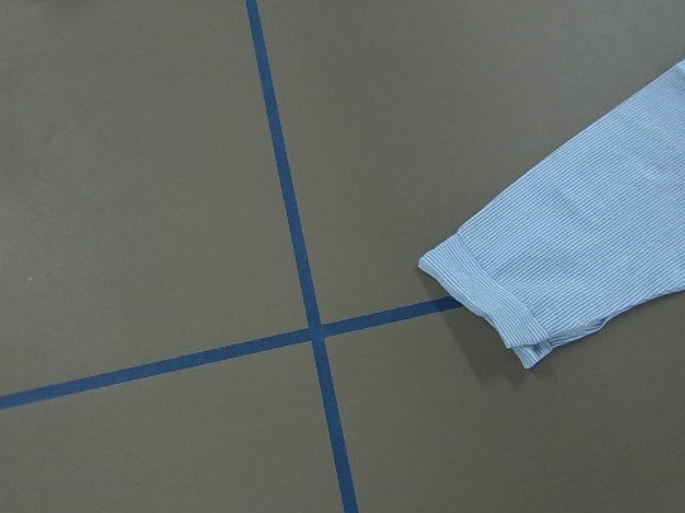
**Question:** From where this photo was taken, how far away is point column 22, row 487? No need to be exact. Tell me briefly.
**Answer:** Roughly 434 mm.

**Question:** How far off is point column 584, row 158 from whoever took this picture? No need to be exact. Tell me briefly.
**Answer:** Its depth is about 477 mm.

**Question:** Work out how far point column 327, row 356 is from the camera's viewpoint. No need to be exact. Tell me briefly.
**Answer:** Around 447 mm.

**Question:** please estimate depth for point column 633, row 354
No need to be exact. Tell me briefly.
**Answer:** Somewhere near 432 mm.

**Question:** distance from point column 327, row 356 to point column 22, row 487? No need to be exact. Tell me briefly.
**Answer:** Around 242 mm.

**Question:** Quick check: how far is point column 584, row 158 from point column 469, row 317? No need to be exact. Tell me briefly.
**Answer:** 164 mm or so.

**Question:** What's the z-distance of point column 469, row 317 from the camera? No need to be exact. Tell me briefly.
**Answer:** About 448 mm from the camera.

